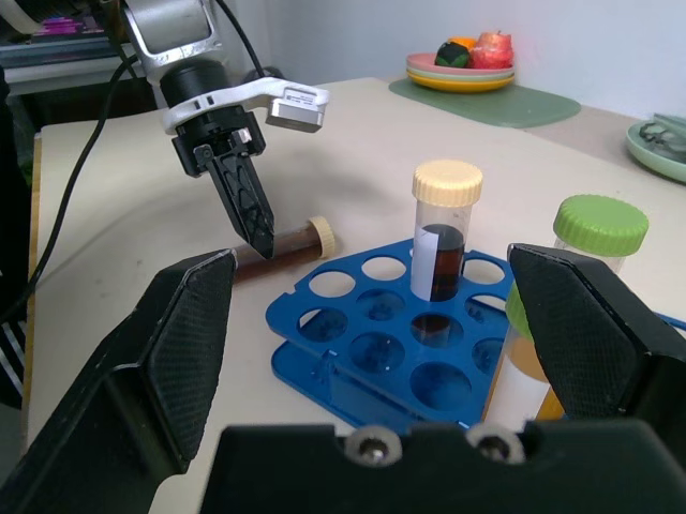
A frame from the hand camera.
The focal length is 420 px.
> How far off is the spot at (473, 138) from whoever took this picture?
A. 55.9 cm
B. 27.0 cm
A
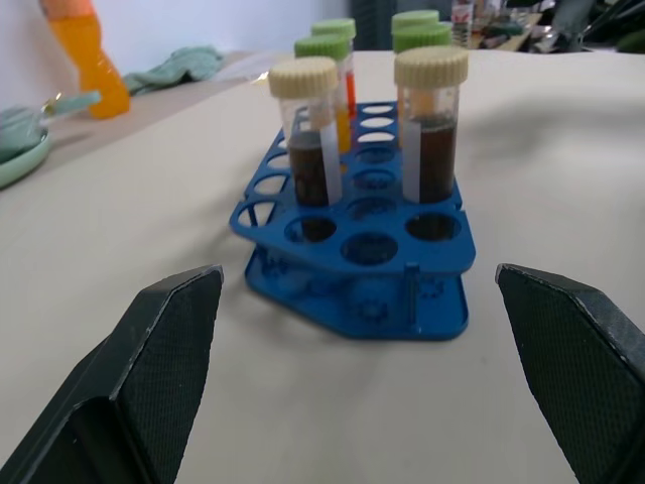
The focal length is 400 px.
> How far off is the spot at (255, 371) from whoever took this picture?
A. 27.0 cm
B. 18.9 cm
B
